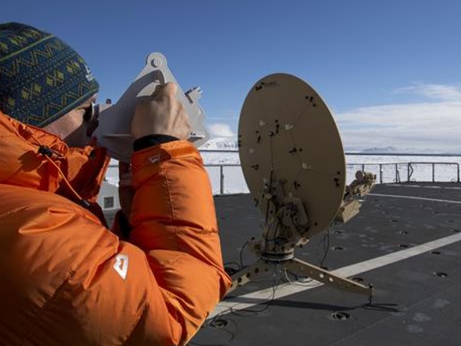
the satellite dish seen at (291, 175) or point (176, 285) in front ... point (176, 285)
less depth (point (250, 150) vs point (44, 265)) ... point (44, 265)
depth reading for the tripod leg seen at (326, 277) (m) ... 4.11
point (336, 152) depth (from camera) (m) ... 3.72
